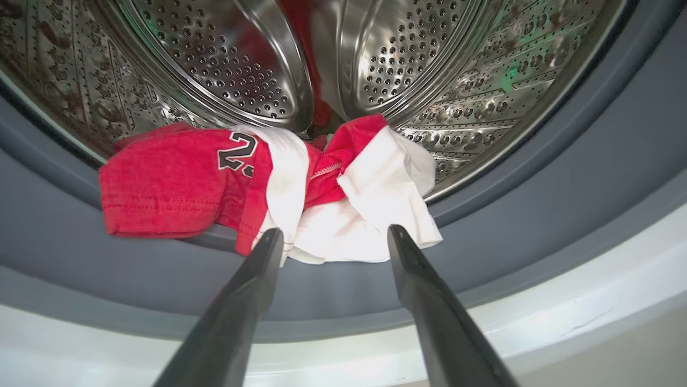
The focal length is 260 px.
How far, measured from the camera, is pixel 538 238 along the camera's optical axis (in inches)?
5.14

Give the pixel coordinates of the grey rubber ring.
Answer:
(537, 187)

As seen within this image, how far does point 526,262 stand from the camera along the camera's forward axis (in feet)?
0.427

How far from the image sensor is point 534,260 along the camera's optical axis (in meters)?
0.127

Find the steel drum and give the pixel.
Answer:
(241,64)

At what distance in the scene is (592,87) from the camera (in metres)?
0.125

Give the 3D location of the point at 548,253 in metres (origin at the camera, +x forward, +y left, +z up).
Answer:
(0.123, -0.100, -0.031)

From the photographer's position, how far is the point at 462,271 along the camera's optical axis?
0.157 meters

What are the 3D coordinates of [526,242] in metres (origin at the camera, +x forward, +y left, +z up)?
(0.135, -0.096, -0.028)

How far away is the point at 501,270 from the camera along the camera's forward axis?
13.9 centimetres

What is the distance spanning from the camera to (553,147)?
0.461 ft

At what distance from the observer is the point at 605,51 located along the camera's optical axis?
0.122m
